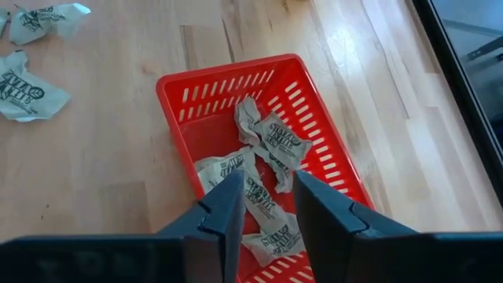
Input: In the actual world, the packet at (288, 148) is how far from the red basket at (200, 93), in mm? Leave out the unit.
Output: 82
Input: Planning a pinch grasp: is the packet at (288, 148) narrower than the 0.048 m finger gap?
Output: yes
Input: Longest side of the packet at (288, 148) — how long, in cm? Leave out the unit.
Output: 4.7
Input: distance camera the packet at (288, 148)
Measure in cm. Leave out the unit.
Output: 20.6
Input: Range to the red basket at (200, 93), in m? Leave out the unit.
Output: 0.174
